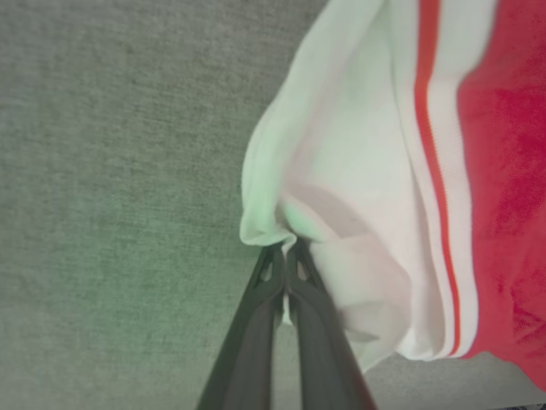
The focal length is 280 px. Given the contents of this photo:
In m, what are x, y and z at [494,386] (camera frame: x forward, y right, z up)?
(0.158, 0.141, -0.116)

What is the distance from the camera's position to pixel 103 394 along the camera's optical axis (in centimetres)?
11.4

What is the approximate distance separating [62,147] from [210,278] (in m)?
0.059

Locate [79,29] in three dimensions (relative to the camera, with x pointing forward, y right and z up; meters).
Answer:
(0.072, -0.049, 0.044)

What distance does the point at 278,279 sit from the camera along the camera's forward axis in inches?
3.11

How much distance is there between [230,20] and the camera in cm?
7.5

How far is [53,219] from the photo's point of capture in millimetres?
85

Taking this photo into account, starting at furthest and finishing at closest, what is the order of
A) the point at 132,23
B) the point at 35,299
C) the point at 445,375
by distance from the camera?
the point at 445,375 > the point at 35,299 > the point at 132,23

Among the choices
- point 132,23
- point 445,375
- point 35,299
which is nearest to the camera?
point 132,23

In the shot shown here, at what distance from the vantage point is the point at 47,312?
0.096 meters

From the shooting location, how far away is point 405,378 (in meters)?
0.143

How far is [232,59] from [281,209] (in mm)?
45

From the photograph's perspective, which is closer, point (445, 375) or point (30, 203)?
point (30, 203)

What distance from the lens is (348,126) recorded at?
88 millimetres

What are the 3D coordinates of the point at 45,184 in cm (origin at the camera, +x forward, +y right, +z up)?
(8.2, -6.5, 0.6)

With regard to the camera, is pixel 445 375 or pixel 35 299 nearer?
pixel 35 299

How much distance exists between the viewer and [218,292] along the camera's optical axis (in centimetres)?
10.2

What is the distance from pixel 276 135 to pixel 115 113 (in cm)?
4.5

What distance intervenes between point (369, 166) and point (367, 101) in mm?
21

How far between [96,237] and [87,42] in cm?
5.4

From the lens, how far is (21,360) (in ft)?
0.336

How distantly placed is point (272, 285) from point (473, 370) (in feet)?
0.514
